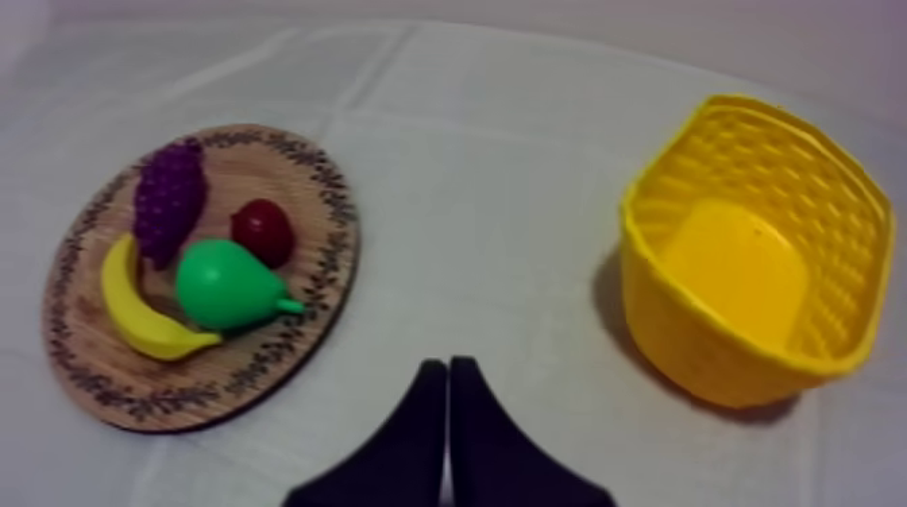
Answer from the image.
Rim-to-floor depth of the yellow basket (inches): 4.0
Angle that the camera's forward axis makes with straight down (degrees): 35
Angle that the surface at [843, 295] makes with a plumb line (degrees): 15
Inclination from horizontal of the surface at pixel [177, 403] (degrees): 6
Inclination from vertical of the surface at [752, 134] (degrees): 12
